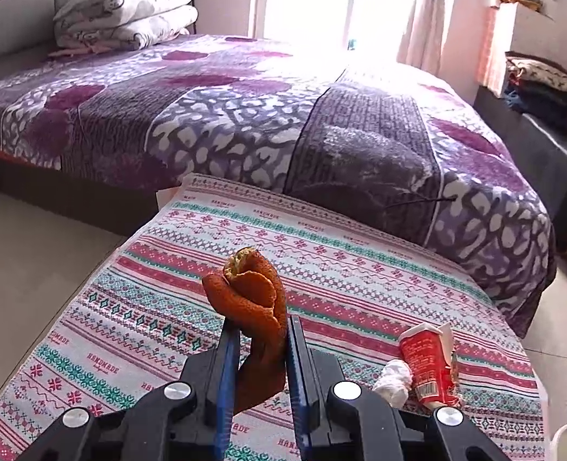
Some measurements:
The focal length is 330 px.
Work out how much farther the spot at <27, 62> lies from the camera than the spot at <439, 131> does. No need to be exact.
41 centimetres.
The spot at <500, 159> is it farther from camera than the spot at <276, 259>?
Yes.
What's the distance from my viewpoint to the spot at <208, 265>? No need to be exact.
40 centimetres.
